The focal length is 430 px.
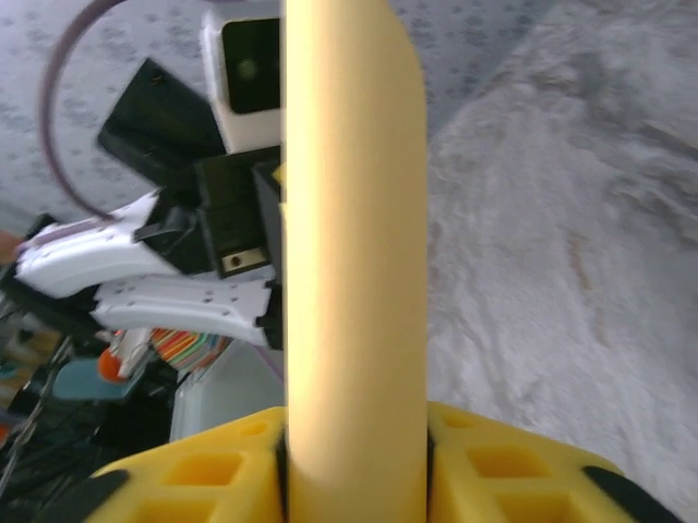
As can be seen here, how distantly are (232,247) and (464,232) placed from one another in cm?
35.7

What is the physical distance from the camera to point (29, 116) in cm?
56.0

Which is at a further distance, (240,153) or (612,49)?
(612,49)

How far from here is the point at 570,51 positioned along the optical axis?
519mm

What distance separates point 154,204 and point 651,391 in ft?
1.35

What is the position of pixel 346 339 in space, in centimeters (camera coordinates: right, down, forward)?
(-0.1, 1.2, 6.6)

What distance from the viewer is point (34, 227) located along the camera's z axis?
44.3cm

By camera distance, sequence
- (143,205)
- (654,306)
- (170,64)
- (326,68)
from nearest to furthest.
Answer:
1. (326,68)
2. (654,306)
3. (143,205)
4. (170,64)

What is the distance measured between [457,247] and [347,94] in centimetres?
46.7

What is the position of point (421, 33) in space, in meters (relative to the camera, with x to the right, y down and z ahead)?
(0.108, -0.349, 0.644)

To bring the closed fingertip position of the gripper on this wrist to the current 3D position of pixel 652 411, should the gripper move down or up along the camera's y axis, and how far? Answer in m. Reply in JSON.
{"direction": "down", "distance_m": 0.068}

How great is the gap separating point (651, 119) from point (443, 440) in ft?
1.47

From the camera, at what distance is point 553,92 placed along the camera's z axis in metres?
0.51

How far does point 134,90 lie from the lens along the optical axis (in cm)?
24.7

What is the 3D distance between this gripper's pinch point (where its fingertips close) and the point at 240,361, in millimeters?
789

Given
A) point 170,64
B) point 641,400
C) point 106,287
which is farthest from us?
point 170,64

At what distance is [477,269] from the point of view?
1.552 feet

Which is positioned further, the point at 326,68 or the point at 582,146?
the point at 582,146

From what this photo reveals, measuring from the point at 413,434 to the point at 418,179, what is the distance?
0.04m

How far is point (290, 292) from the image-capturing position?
7.2cm

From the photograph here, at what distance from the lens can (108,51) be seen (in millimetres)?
531

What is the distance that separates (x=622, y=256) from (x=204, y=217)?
1.102ft

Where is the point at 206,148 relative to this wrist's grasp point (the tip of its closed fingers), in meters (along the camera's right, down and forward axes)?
(-0.092, -0.108, 0.177)

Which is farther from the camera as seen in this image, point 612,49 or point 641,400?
point 612,49

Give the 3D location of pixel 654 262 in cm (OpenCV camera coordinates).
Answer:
(24.1, 0.0, 33.4)

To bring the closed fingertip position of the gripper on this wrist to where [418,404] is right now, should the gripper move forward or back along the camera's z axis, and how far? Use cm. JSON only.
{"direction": "back", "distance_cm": 2.3}

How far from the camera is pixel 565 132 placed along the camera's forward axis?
0.47m
